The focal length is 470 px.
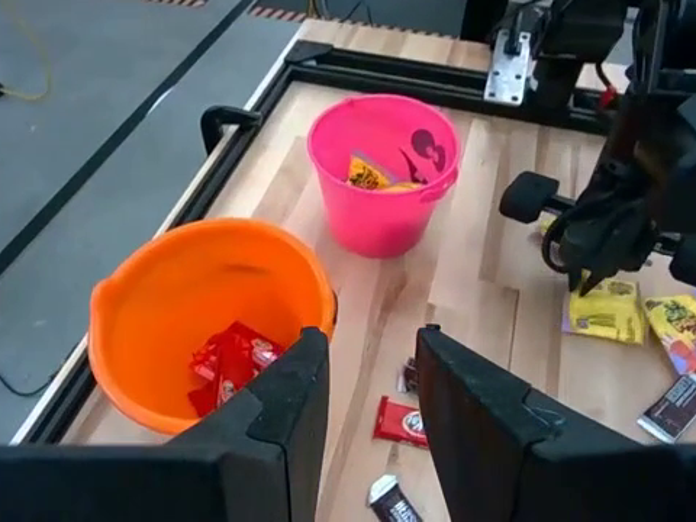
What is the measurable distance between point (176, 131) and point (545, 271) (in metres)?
1.801

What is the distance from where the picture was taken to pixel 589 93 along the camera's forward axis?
657 millimetres

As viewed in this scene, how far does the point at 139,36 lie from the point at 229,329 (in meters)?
2.533

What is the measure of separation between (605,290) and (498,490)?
480 mm

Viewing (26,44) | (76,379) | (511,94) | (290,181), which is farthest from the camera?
(26,44)

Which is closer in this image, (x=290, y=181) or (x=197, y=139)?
(x=290, y=181)

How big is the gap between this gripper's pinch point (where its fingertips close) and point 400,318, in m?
0.365

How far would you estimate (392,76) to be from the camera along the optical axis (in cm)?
69.5

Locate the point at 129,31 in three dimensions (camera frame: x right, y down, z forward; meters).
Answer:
(-1.158, -1.219, 2.440)

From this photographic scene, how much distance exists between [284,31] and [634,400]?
8.060 feet

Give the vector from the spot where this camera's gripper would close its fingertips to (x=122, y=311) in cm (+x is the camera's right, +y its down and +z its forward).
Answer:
(-17.1, 1.7, 22.7)

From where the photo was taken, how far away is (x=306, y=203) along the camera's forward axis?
1.839 ft

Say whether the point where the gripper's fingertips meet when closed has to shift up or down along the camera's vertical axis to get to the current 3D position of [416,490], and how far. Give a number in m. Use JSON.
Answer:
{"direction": "down", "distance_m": 0.164}

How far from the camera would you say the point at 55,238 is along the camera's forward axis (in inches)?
63.26

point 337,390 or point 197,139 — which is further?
point 197,139

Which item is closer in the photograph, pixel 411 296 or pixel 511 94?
pixel 411 296

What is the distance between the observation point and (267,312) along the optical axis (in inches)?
16.55

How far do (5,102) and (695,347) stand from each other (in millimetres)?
2637

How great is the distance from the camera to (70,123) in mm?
1982

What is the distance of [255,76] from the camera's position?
85.70 inches

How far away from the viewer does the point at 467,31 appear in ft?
3.056

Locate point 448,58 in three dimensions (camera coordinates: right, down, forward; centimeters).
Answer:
(15.6, -31.4, 73.6)

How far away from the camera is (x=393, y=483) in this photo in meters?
0.375

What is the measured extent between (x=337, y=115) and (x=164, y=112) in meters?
1.799

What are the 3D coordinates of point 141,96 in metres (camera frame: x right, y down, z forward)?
(-0.938, -0.746, 2.093)

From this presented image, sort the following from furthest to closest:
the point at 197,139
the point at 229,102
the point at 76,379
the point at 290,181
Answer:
the point at 229,102
the point at 197,139
the point at 290,181
the point at 76,379

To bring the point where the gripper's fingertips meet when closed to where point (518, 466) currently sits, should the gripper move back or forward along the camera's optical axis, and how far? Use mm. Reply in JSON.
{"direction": "back", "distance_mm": 50}
